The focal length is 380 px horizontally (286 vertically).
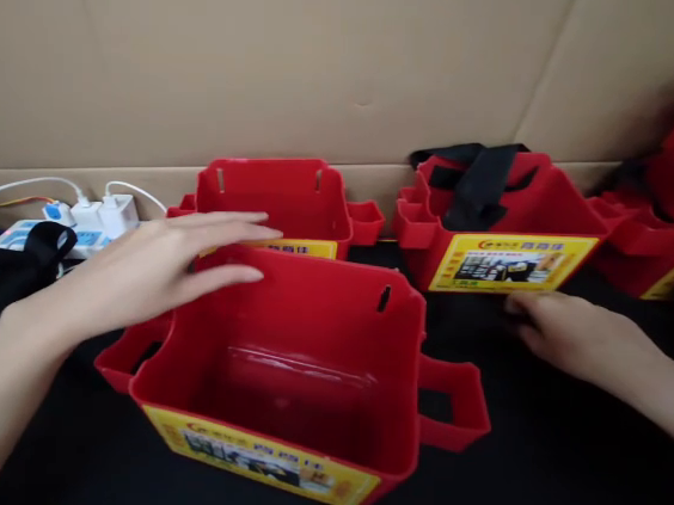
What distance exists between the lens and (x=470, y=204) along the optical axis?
0.416 metres

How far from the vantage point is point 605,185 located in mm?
469

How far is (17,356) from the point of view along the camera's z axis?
0.567 feet

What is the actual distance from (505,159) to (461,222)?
98mm

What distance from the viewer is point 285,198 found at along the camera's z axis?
41.2cm

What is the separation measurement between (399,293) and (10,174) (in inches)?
18.53

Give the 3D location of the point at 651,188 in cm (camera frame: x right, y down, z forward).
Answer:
(30.2, -8.8, 43.0)

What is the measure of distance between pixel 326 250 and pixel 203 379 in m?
0.177

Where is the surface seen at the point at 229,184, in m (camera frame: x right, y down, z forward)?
(-0.115, -0.095, 0.391)

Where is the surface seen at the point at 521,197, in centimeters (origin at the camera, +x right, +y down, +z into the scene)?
(20.5, -8.5, 47.1)

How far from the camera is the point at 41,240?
385 millimetres

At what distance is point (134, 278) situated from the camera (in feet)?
0.620

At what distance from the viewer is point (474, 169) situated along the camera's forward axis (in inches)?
15.99

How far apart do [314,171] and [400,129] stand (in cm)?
10.7

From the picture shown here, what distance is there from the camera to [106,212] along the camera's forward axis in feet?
1.330

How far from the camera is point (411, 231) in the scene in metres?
0.388
